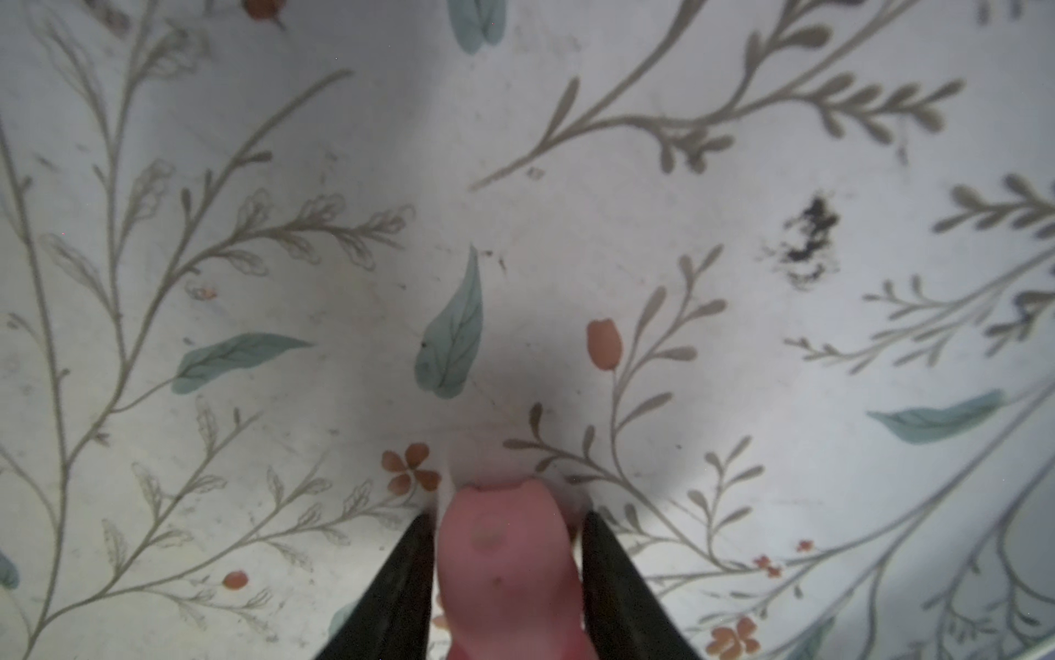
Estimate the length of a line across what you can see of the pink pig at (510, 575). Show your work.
Physical span ≈ 2.9 cm
Opposite edges: (439, 584), (576, 568)
Span in pixels = √((576 - 439)² + (584 - 568)²) = 138 px
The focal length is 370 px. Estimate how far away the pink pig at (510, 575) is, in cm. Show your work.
Distance from the camera = focal length × physical span / span in pixels = 370 × 2.9 / 138 = 7.8 cm
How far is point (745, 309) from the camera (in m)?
0.077
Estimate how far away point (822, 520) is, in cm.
9.3
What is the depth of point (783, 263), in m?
0.074
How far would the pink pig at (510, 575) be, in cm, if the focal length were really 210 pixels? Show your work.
Distance from the camera = focal length × physical span / span in pixels = 210 × 2.9 / 138 = 4.4 cm
